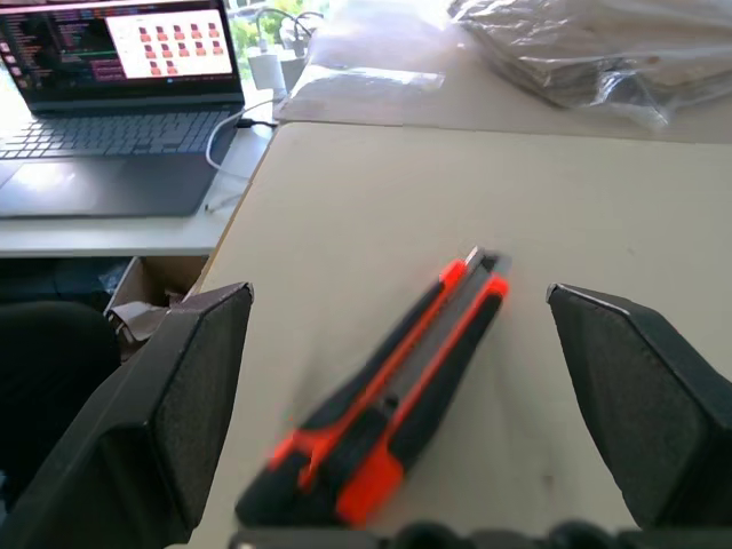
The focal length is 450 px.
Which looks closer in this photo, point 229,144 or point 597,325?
point 597,325

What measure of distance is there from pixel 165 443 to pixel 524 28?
31.1 centimetres

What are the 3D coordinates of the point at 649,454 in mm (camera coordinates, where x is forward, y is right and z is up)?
(70, 44, -28)

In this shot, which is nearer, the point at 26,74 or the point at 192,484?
the point at 192,484

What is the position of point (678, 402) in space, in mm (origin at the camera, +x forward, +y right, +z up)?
(63, 44, -18)

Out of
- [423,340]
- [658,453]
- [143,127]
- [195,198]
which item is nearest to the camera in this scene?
[658,453]

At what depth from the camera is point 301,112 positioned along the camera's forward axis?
304 millimetres

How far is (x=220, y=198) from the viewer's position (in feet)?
1.633

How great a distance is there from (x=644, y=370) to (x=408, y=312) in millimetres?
96

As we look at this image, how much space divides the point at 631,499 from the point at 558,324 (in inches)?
1.46

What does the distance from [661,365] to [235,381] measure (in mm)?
76

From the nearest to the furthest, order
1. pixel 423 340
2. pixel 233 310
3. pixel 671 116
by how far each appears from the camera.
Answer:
pixel 233 310 → pixel 423 340 → pixel 671 116

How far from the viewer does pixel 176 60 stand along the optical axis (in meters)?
0.606

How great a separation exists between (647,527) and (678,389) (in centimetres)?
2.4

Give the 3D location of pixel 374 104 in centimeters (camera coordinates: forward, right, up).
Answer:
(30.2, 0.5, 11.5)

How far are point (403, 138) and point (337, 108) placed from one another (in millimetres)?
60

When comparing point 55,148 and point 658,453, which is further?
point 55,148

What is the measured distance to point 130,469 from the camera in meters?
0.060

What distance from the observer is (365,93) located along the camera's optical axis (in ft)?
1.028

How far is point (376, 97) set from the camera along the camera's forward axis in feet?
1.008

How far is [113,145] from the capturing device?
59.4cm

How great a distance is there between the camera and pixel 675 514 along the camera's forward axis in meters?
0.065

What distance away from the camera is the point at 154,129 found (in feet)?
2.024
